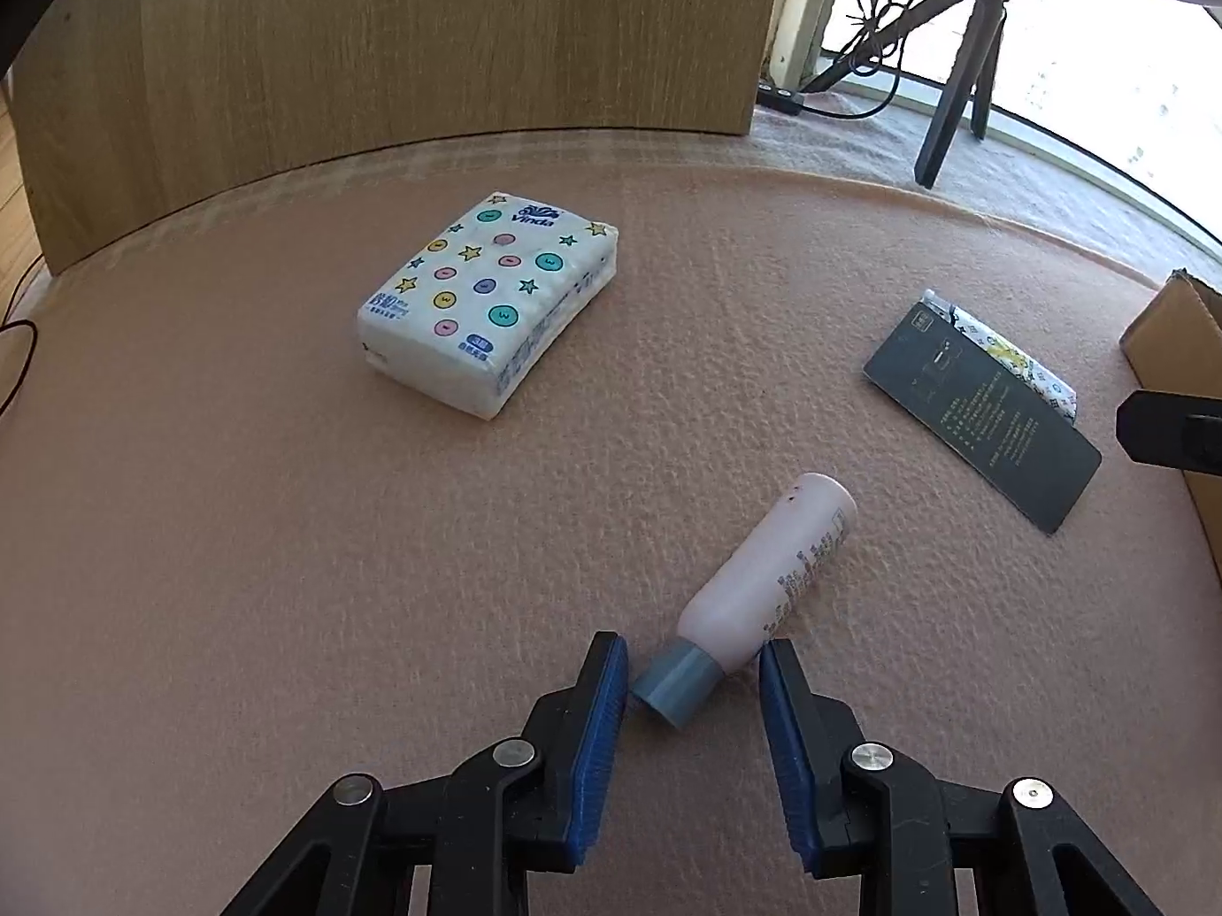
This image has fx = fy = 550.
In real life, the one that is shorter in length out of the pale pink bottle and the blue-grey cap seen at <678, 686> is the blue-grey cap.
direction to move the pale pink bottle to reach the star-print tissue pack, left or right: left
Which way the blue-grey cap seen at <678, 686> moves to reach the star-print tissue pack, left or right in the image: left.
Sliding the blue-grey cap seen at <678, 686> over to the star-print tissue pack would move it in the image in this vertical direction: up.
